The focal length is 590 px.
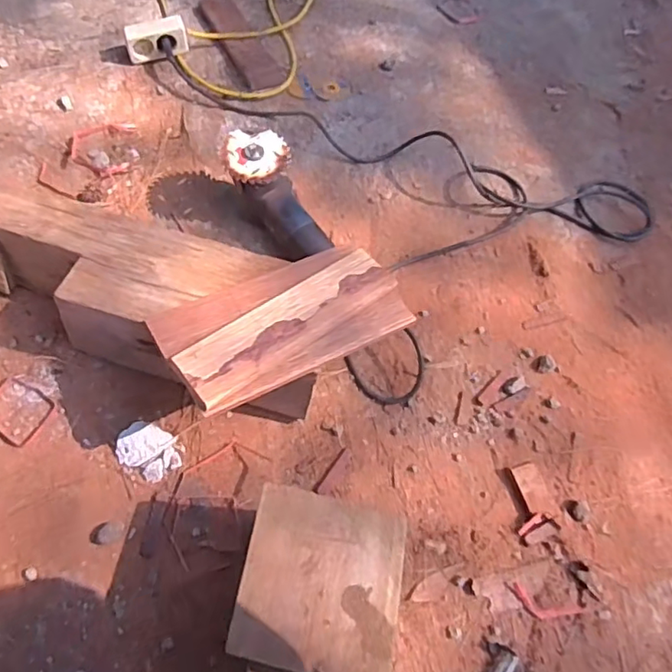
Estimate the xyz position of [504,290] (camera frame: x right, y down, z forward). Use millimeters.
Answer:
(240, -71, 894)

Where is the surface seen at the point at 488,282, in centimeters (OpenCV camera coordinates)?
(21.8, -8.2, 89.5)

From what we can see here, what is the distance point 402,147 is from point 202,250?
0.447 m

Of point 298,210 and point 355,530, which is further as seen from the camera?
point 298,210

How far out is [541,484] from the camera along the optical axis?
0.779 m

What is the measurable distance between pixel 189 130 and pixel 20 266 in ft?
1.230

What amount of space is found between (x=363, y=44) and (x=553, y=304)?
2.027ft

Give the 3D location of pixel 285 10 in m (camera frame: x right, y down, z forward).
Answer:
(-0.105, -0.662, 1.143)

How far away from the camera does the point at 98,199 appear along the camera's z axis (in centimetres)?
86.5

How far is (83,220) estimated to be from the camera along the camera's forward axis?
26.98 inches

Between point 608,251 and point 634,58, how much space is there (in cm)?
59.4

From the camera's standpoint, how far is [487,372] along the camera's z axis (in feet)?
2.731

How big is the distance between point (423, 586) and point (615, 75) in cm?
107.7

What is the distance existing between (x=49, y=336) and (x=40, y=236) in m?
0.140

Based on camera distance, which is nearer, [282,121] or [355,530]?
[355,530]

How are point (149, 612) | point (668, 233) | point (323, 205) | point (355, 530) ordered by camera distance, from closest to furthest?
point (355, 530) < point (149, 612) < point (323, 205) < point (668, 233)

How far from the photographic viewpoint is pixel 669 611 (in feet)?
2.446

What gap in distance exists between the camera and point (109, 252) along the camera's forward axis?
0.669 meters

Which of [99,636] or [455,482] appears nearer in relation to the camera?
[99,636]

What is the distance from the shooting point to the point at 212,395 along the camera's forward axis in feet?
1.887

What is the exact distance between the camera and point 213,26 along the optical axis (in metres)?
1.093

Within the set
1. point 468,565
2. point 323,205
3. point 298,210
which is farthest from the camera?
point 323,205

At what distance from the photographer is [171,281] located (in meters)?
0.665
